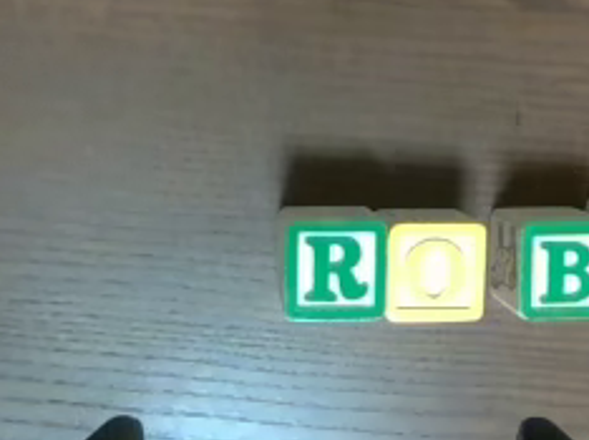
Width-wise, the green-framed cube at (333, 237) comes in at 3 centimeters.
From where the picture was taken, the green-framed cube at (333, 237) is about 24 centimeters away.
